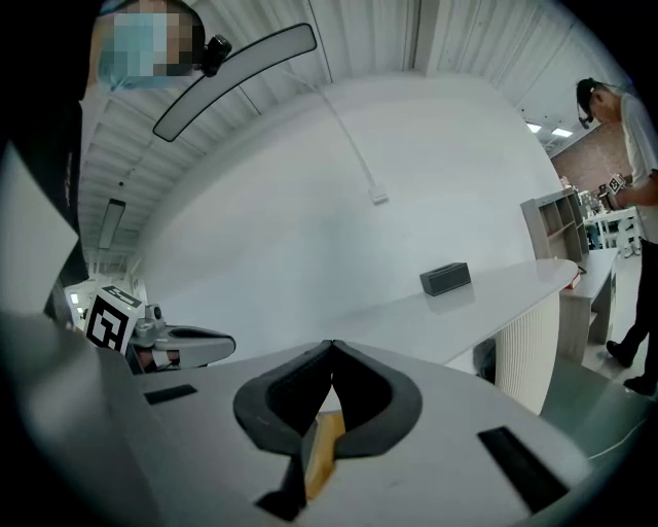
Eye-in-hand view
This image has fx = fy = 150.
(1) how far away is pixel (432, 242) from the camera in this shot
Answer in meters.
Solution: 0.758 m
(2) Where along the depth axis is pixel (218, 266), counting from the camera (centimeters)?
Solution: 105.0 cm
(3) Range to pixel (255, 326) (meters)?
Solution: 0.965 m
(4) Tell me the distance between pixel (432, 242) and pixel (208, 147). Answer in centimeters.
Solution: 218.1 cm
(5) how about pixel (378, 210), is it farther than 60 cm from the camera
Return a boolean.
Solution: true
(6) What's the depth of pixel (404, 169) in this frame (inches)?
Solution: 31.3 in
